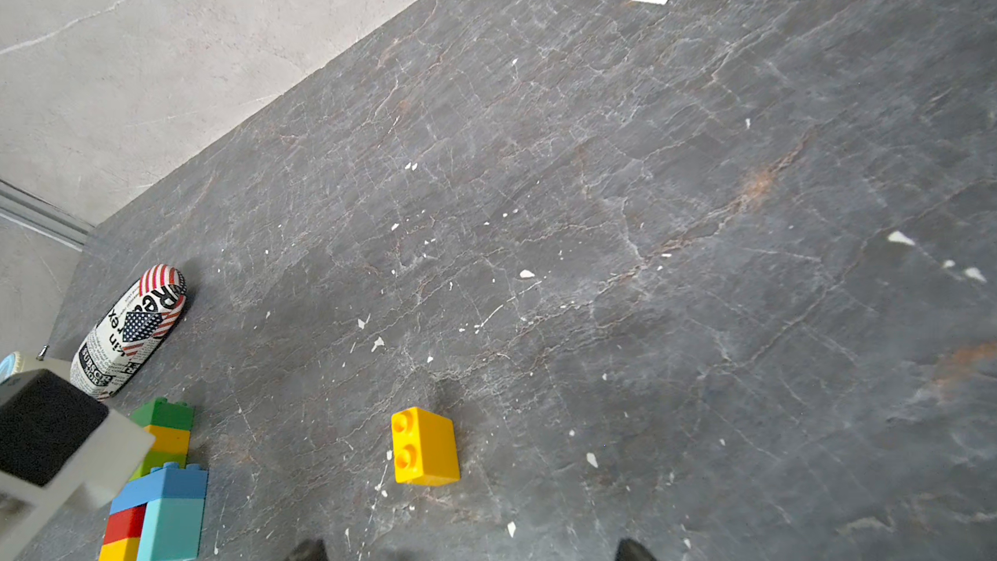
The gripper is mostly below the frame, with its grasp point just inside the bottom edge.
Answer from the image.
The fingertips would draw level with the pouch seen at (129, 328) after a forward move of 27.2 cm.
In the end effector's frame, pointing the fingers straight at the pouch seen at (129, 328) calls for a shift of 33.5 cm to the left and 7.3 cm down.
